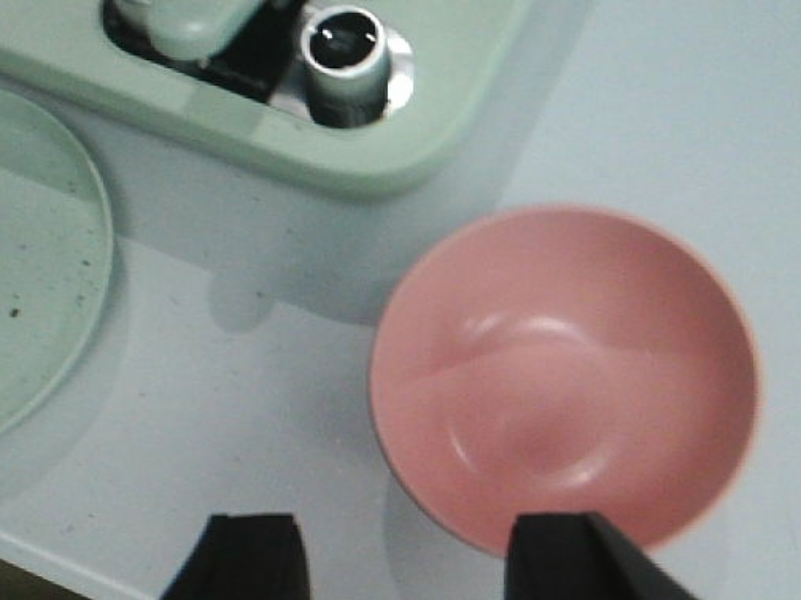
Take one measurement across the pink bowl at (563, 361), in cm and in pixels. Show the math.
Actual size ≈ 13.4 cm
Edge pixels: (370, 390), (755, 365)
Size in pixels = √((755 - 370)² + (390 - 365)²) = 386 px
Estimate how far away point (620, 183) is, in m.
0.354
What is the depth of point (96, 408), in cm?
33.9
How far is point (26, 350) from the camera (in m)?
0.343
